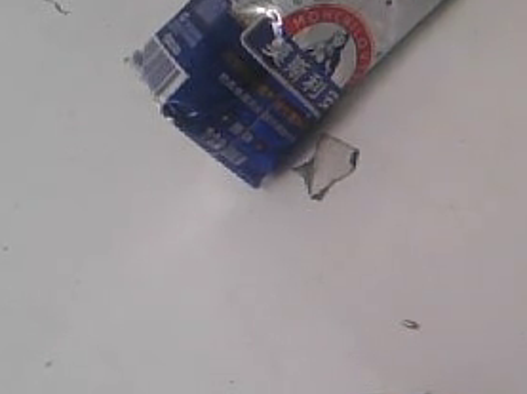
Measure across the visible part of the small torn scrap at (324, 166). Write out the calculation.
Physical span ≈ 1.8 cm
Edge pixels: (305, 186), (347, 144)
Apparent span = sqrt((347 - 305)^2 + (186 - 144)^2) = 59 px
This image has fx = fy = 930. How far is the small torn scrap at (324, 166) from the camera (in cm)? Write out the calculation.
Distance from the camera = focal length * physical span / apparent span = 930 * 1.8 / 59 = 28.4 cm
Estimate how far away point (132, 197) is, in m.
0.331
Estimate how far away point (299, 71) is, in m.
0.272
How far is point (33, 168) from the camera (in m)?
0.371
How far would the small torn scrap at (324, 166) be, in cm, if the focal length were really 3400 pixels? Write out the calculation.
Distance from the camera = focal length * physical span / apparent span = 3400 * 1.8 / 59 = 103.7 cm
